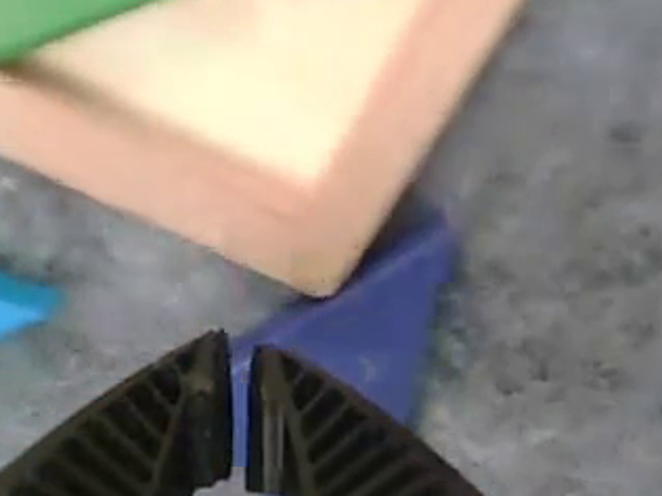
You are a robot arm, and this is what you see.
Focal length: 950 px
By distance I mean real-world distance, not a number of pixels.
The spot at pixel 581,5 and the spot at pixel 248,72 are 1.8 in apart.
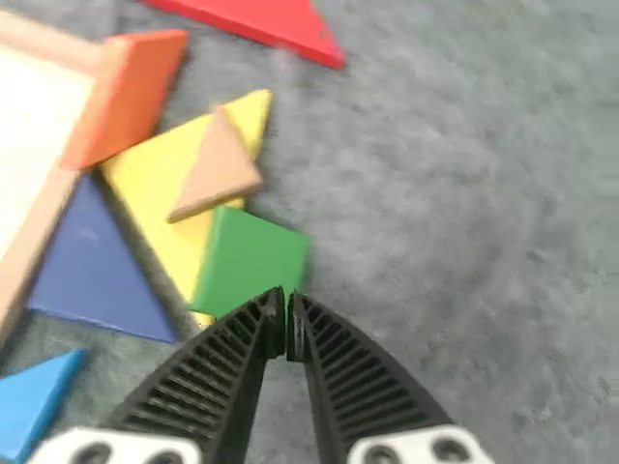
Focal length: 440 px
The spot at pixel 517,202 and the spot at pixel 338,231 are 3.0 in apart.
